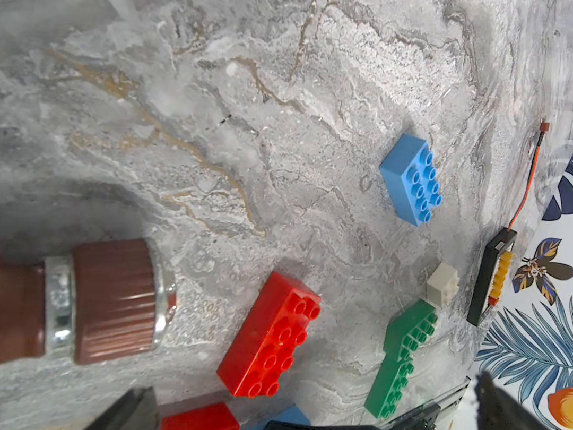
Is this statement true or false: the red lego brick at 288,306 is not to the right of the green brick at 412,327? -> true
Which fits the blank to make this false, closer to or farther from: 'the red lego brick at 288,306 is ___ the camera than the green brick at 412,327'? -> farther from
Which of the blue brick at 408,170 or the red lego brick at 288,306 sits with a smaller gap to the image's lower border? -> the red lego brick
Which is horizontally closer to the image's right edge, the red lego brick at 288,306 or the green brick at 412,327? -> the green brick
